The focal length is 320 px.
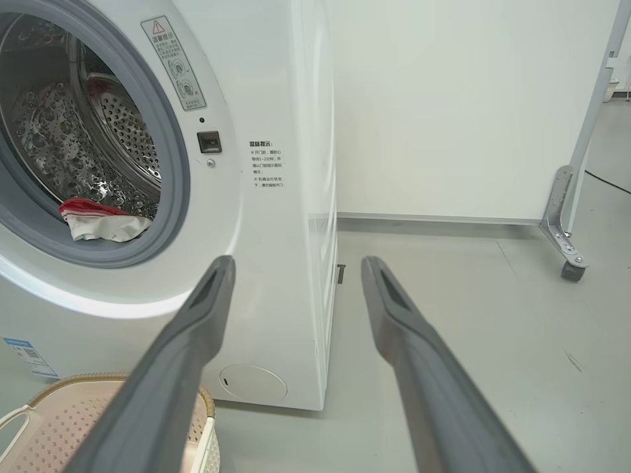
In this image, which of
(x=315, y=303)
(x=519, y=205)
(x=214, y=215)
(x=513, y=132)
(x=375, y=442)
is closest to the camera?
(x=214, y=215)

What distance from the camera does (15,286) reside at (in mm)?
412

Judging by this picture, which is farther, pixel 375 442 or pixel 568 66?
pixel 568 66

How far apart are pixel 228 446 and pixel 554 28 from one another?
96.3cm

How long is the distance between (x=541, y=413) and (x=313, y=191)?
1.748ft

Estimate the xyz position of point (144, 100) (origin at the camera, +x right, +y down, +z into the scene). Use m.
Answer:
(-0.156, -0.124, 0.276)

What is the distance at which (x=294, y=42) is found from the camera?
0.785ft

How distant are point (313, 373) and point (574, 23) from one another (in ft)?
2.66

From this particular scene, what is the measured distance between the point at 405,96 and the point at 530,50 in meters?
0.25

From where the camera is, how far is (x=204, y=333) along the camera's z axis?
0.248 ft

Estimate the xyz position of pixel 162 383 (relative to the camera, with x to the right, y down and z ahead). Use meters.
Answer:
(-0.030, 0.028, 0.059)

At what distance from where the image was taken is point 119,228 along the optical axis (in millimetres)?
435

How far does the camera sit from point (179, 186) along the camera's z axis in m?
0.32

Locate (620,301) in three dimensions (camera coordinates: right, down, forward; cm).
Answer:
(65.6, 14.0, 73.1)

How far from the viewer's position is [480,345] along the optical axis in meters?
0.65

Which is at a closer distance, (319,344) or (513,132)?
(319,344)

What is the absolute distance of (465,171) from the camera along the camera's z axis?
2.747 feet

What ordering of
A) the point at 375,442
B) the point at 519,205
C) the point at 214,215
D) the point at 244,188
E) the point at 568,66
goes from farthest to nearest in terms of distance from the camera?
the point at 519,205 > the point at 568,66 > the point at 375,442 > the point at 214,215 > the point at 244,188

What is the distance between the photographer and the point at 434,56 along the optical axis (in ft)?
2.29

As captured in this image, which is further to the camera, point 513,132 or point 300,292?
point 513,132

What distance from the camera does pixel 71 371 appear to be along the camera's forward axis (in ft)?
1.72

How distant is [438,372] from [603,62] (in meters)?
0.90

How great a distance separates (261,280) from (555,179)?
808 millimetres
